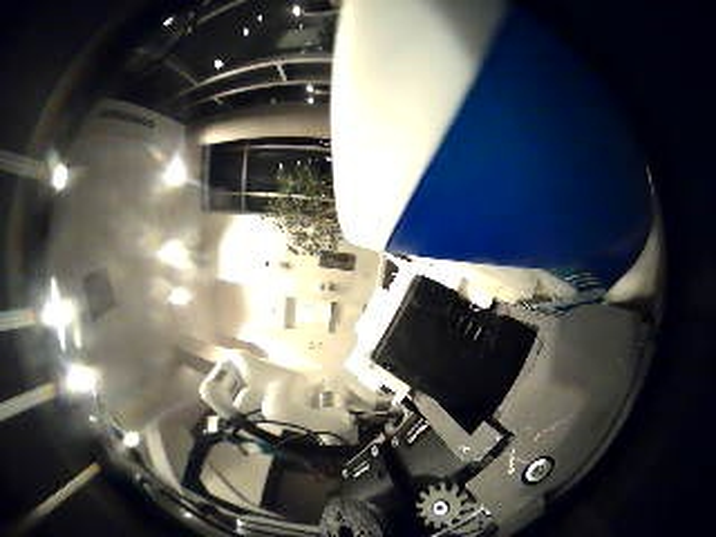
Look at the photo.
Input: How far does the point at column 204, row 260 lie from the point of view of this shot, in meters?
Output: 2.915 m from the camera.
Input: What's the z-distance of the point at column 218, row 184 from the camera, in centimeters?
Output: Around 268.9 cm.
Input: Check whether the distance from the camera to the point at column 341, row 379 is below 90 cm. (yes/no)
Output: yes
